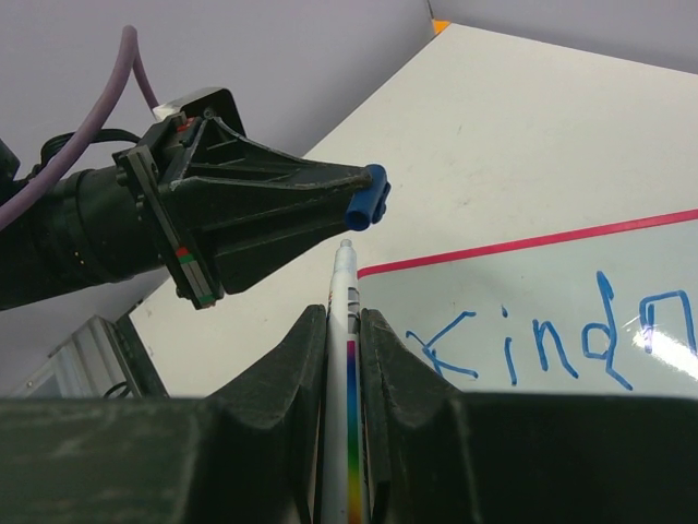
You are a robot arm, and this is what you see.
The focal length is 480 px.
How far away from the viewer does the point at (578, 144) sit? Looks like 21.7 inches.
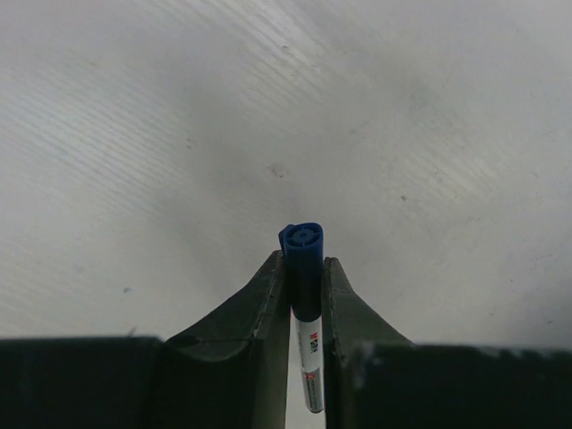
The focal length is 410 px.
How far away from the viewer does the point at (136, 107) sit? Looks like 7.3 inches.
